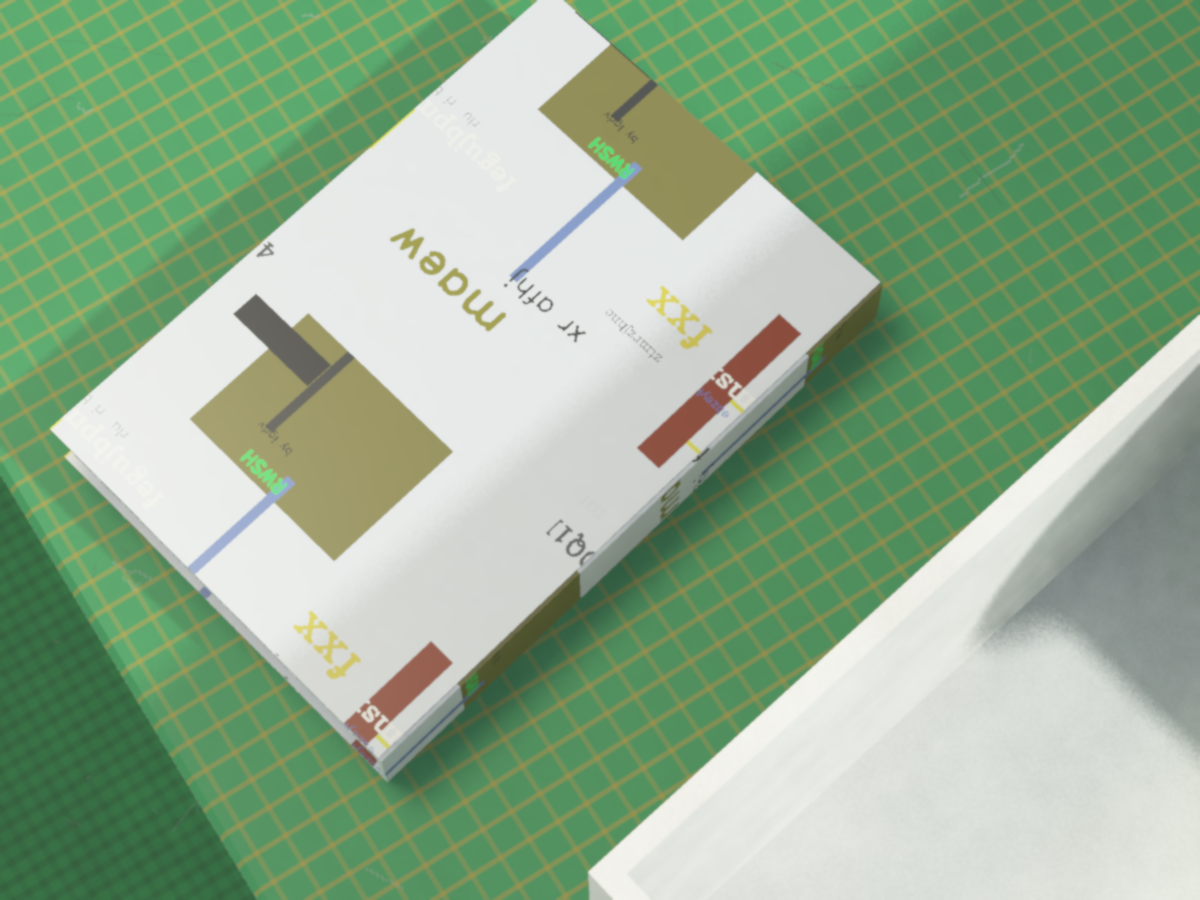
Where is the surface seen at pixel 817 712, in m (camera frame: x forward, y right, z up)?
(0.623, 0.047, -0.056)

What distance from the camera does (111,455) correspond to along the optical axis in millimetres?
735

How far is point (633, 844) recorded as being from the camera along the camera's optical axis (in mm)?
599

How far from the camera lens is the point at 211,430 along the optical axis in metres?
0.737

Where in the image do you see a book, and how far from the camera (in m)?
[468,379], 0.741 m

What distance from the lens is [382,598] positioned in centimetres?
72.1

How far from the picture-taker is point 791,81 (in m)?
0.794

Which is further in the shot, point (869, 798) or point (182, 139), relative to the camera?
point (182, 139)

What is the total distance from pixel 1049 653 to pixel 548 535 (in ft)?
0.427

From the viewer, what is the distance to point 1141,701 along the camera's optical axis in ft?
2.394

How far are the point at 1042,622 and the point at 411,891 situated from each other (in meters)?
0.173

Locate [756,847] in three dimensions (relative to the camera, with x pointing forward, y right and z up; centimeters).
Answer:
(70.9, 3.8, -9.7)

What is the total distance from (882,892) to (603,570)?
10.7 cm

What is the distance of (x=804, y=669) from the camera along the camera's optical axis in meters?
0.736

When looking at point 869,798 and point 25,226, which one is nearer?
point 869,798

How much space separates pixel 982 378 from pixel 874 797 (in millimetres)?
118

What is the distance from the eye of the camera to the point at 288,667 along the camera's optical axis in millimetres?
715
